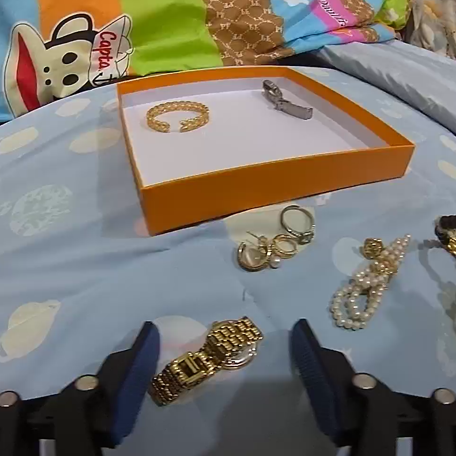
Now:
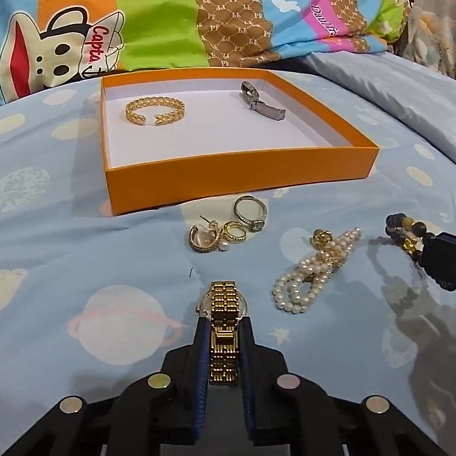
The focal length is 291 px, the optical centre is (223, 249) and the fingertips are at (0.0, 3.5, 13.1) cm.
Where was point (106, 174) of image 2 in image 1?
[141, 191]
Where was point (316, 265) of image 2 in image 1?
[371, 277]
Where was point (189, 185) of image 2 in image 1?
[229, 198]
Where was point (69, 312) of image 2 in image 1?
[115, 346]
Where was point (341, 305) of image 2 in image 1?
[399, 317]
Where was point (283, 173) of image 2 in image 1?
[324, 178]
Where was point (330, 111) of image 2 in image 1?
[359, 107]
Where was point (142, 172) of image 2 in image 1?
[181, 187]
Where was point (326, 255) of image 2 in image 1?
[381, 266]
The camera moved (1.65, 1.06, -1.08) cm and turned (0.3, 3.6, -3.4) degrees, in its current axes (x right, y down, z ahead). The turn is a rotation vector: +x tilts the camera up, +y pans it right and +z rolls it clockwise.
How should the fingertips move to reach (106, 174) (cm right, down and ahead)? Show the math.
Same point in image 1: (141, 191)
Lens distortion: too large to triangulate
Estimated depth ≈ 14.1 cm
Right of the camera ≈ -6.1 cm
Down from the camera ≈ -4.0 cm
From the fingertips = (right, down, depth) - fingertips = (-6.1, -4.0, 14.1) - (0.0, 3.5, 13.1) = (-6.1, -7.5, 1.0) cm
Between the fingers? no
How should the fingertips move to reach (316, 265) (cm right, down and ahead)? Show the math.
Same point in image 1: (371, 277)
Lens distortion: too large to triangulate
Estimated depth ≈ 14.8 cm
Right of the camera ≈ 4.9 cm
Down from the camera ≈ 0.8 cm
From the fingertips = (right, down, depth) - fingertips = (4.9, 0.8, 14.8) - (0.0, 3.5, 13.1) = (4.9, -2.7, 1.7) cm
Between the fingers? no
